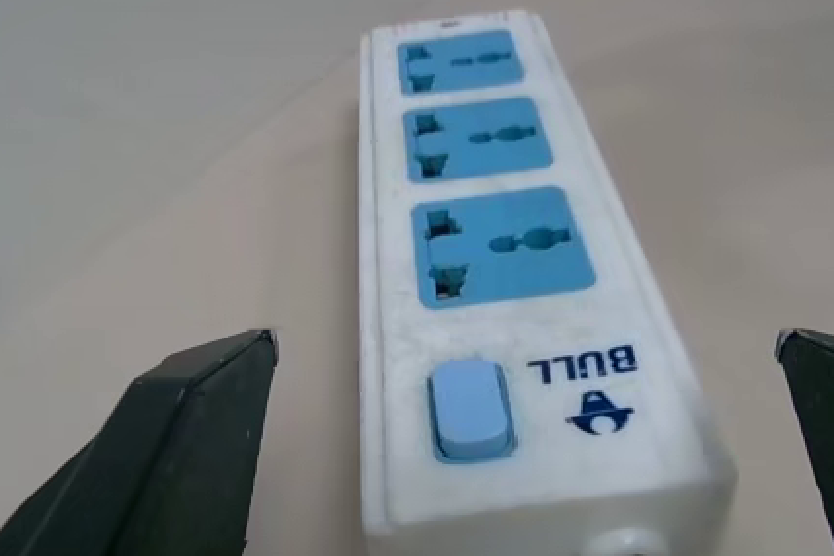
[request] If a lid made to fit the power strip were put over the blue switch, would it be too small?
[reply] no
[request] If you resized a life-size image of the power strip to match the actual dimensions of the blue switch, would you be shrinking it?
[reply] yes
